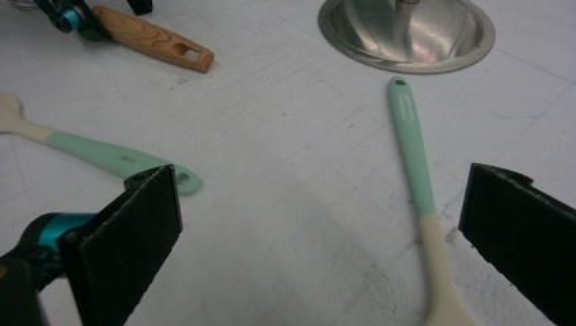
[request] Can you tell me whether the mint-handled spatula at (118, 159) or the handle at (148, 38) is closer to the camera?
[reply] the mint-handled spatula
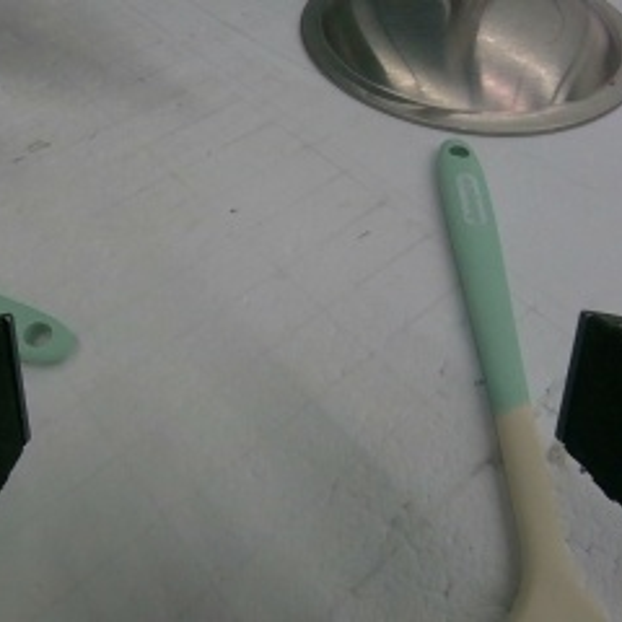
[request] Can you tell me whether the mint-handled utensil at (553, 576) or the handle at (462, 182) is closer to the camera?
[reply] the mint-handled utensil
